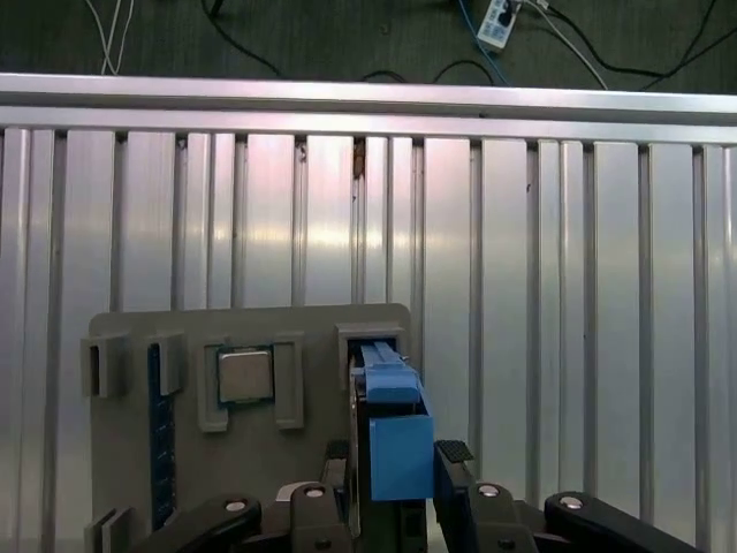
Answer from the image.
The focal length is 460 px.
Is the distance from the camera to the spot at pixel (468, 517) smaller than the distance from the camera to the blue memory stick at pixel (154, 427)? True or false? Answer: true
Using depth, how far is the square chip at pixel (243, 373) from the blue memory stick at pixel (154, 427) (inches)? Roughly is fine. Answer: 2
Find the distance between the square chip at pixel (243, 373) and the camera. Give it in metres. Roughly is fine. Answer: 0.28
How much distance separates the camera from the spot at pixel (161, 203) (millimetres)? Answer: 303
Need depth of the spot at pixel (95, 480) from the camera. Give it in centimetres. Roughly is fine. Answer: 29
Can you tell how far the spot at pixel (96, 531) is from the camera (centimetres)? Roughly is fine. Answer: 27
